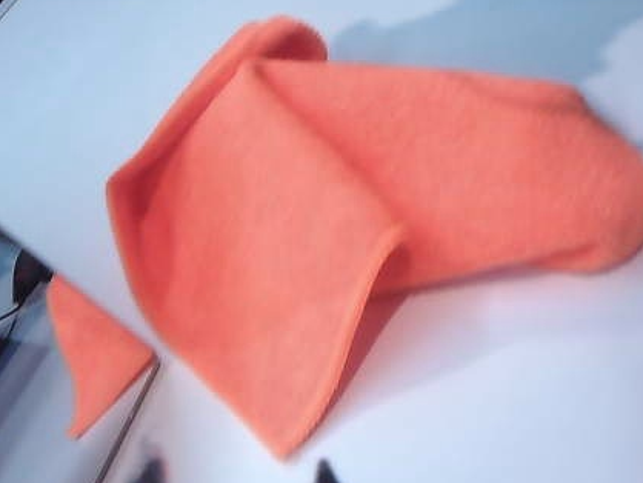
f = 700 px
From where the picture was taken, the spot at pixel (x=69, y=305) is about 12.1 inches away.
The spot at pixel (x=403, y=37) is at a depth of 14.6 inches.
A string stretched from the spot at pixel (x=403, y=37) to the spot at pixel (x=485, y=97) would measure 4.6 inches.
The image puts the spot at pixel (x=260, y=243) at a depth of 10.4 inches.
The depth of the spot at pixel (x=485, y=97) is 10.6 inches.
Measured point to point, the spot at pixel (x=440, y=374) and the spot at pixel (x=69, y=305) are 6.5 inches apart.
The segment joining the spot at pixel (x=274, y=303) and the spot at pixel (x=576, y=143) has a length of 4.8 inches.
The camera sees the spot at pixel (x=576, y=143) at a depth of 9.8 inches.
